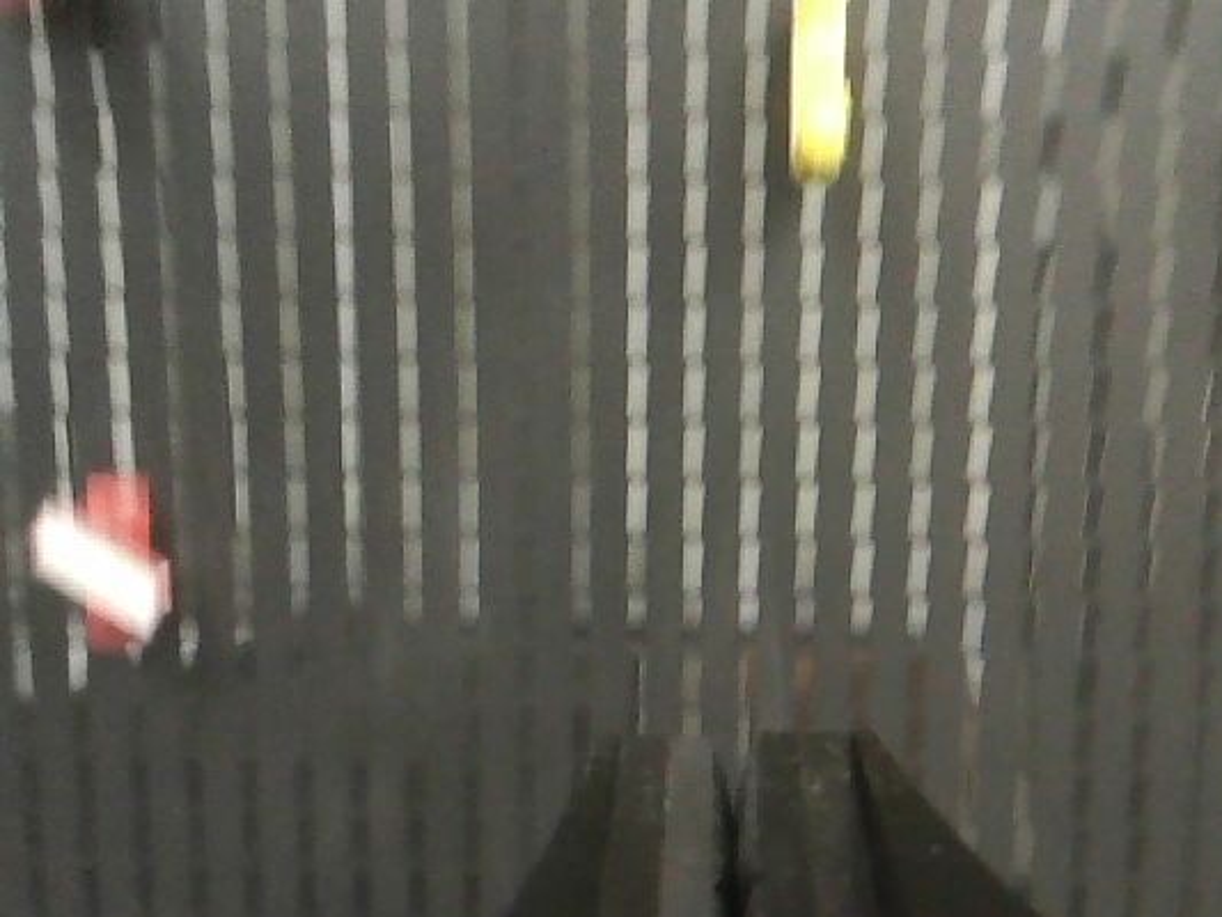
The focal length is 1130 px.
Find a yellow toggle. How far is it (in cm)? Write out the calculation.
Location: (817, 44)
Edges: (792, 91), (849, 91)
Span in pixels = 849 - 792 = 57 px
True span ≈ 1.5 cm
Distance = focal length · true span / span in pixels = 1130 · 1.5 / 57 = 29.7 cm
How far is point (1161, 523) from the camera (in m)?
0.320
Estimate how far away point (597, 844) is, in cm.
9.2
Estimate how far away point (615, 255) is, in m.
0.316
